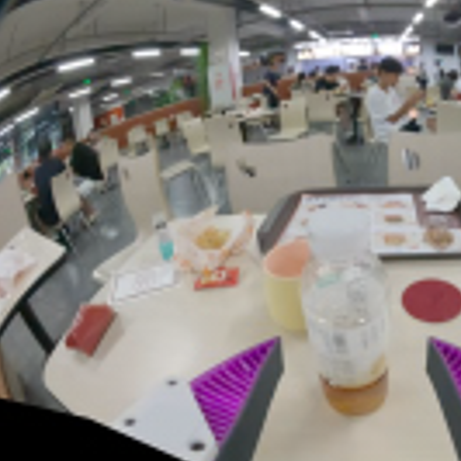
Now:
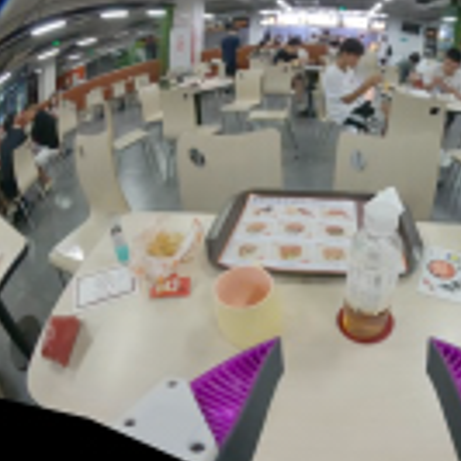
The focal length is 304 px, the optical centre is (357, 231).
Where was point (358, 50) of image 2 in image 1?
[397, 68]
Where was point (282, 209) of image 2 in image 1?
[337, 205]
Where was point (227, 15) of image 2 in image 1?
[262, 51]
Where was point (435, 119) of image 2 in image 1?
out of view
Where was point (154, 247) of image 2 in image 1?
[201, 240]
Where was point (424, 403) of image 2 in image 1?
out of view
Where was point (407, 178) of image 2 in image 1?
out of view
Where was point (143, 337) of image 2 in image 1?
[183, 326]
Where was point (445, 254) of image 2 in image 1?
out of view
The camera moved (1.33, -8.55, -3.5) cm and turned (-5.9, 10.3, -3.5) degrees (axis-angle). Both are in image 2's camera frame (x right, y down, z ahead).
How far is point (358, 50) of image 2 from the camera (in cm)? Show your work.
In image 1: (397, 68)
Lens distortion: too large to triangulate
Depth by eye: about 224.3 cm
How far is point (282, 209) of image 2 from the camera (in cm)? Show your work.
In image 1: (337, 205)
Lens distortion: small
Without the rotation = (337, 205) rotated by (5.9, -10.3, 3.5) degrees = (283, 169)
Parallax in y = 169 - 209 = -40 px
Pixels from centre = 169 - 231 = -62 px
Depth = (focal length * move down - pixels from centre * move ahead) / parallax = (304 * (-8.55) - (-62) * (-3.5)) / (-40) = (-2599.2 - 217) / (-40) = -2816.2 / (-40) = 70.4 cm
